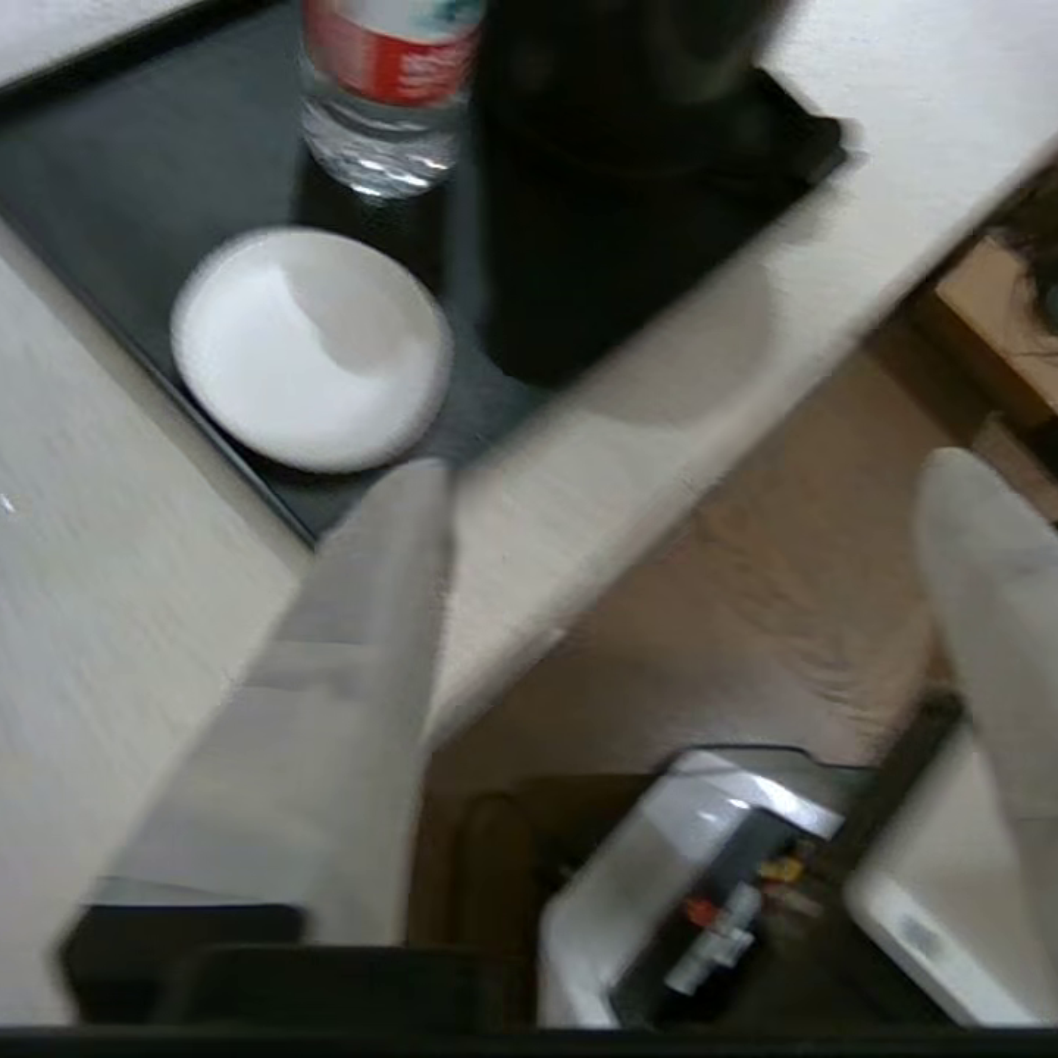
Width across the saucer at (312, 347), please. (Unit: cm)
about 11 cm

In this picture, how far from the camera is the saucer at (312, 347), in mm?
about 408 mm

